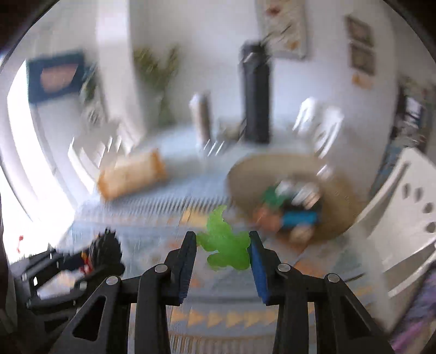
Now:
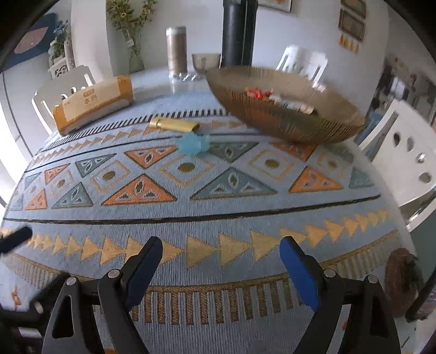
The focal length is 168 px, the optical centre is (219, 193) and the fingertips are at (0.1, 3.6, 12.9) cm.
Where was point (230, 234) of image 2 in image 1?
[235, 311]
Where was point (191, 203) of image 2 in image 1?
[214, 289]
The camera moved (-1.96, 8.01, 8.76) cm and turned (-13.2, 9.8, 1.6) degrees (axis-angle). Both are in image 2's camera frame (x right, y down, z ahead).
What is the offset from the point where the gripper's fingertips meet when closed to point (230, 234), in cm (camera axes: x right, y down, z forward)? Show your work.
In image 1: (235, 311)
Lens distortion: too large to triangulate
Depth by eye ≈ 13.7 cm
Right of the camera = (x - centre x) · depth / focal length = (230 - 219) · 13.7 / 168 = 0.9 cm
Down from the camera = (y - centre y) · depth / focal length = (234 - 193) · 13.7 / 168 = 3.3 cm
From the fingertips = (right, down, depth) - fingertips = (0.9, 3.3, 13.7) - (0.1, 3.6, 12.9) = (0.8, -0.3, 0.8) cm
If I closed now, would that point be between the fingertips? maybe
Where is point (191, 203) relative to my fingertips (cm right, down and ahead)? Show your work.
In image 1: (214, 289)
Lens distortion: too large to triangulate
Depth by eye ≈ 15.5 cm
Right of the camera = (x - centre x) · depth / focal length = (191 - 219) · 15.5 / 168 = -2.6 cm
Down from the camera = (y - centre y) · depth / focal length = (203 - 193) · 15.5 / 168 = 0.9 cm
From the fingertips = (right, down, depth) - fingertips = (-2.6, 0.9, 15.5) - (0.1, 3.6, 12.9) = (-2.7, -2.7, 2.6) cm
If I closed now, would that point be between the fingertips? no
